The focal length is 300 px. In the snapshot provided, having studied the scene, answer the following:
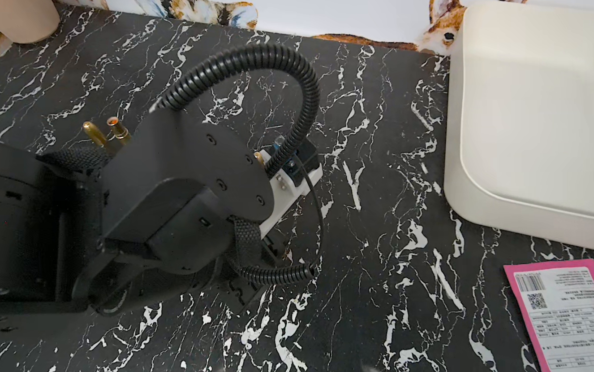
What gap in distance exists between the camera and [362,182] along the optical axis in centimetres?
44.3

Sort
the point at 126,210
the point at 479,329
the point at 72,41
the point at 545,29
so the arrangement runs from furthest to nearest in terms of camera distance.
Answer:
the point at 72,41 → the point at 545,29 → the point at 479,329 → the point at 126,210

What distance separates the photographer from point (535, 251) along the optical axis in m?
0.381

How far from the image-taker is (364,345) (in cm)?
33.3

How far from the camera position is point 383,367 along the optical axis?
1.053 ft

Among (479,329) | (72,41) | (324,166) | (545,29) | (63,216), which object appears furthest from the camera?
(72,41)

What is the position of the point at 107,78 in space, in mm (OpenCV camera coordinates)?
(-356, -185, 586)

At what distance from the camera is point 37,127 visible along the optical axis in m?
0.533

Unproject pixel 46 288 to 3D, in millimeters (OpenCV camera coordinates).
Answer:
(-114, 43, 133)

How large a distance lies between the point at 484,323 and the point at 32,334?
40.8 cm

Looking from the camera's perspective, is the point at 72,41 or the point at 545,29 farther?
the point at 72,41

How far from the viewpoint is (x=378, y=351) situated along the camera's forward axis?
330mm

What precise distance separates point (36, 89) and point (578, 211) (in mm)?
905

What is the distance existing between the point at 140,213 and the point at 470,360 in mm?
364

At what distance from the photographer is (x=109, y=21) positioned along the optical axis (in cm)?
67.5

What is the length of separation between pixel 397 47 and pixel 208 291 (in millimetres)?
544

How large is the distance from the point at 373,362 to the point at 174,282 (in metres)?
0.250

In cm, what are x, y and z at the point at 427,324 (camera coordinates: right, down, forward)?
(15.3, 15.2, 34.1)

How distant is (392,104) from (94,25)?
0.638m

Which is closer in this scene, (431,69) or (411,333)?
(411,333)

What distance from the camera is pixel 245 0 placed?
63.5 cm

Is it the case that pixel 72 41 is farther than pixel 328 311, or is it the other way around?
pixel 72 41

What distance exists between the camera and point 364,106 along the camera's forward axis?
0.519 m
